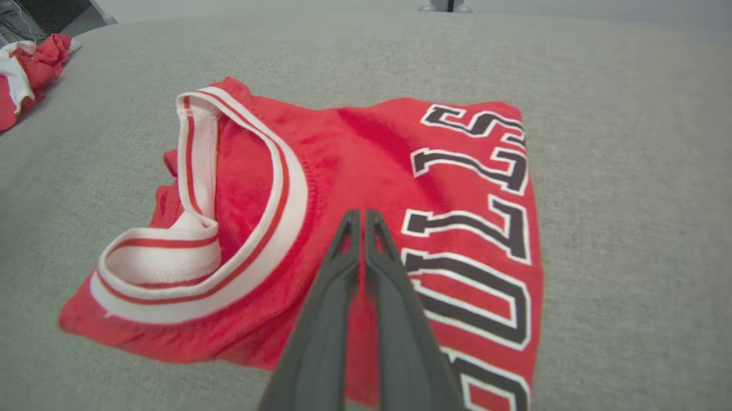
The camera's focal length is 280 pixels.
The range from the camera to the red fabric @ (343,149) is 0.156 m.
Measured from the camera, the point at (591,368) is 0.116 m away.
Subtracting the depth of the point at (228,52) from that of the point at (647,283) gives -0.167 m.
